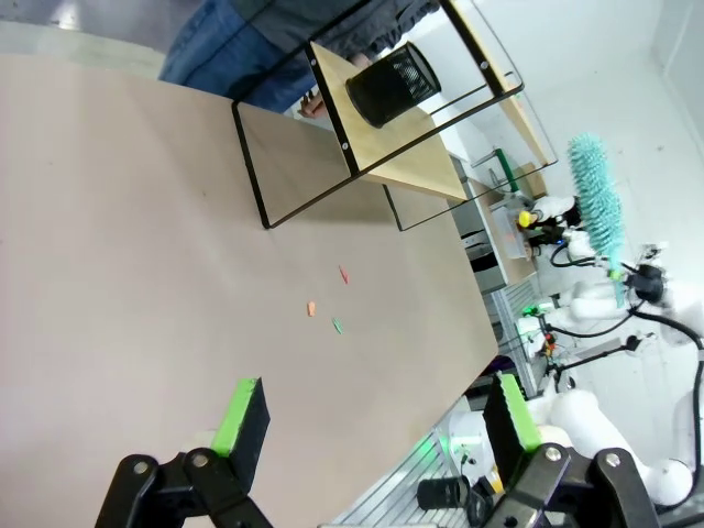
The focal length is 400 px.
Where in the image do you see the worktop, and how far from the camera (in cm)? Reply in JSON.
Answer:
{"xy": [133, 220], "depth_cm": 37.0}

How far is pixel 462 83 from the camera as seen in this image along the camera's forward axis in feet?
9.392

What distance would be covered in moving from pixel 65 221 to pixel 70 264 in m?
0.045

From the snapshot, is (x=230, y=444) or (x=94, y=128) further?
(x=94, y=128)

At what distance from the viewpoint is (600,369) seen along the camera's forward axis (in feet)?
10.081

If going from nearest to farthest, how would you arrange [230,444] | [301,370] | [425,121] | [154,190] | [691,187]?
[230,444], [154,190], [301,370], [425,121], [691,187]

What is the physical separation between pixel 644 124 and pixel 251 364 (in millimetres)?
3885

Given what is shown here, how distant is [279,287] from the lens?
1.707 feet

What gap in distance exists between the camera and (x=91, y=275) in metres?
0.314

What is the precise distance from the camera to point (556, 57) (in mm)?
2769

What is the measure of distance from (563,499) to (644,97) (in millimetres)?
4090

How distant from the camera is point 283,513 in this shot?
1.260ft

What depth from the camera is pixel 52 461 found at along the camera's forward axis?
0.224m

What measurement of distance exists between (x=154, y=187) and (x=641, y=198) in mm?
3727

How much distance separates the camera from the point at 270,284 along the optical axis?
50.8cm

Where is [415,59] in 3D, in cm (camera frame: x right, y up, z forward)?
(7.1, 28.9, 45.2)

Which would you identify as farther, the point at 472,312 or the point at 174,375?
the point at 472,312

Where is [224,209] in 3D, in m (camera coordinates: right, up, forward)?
(-0.174, 0.097, 0.486)
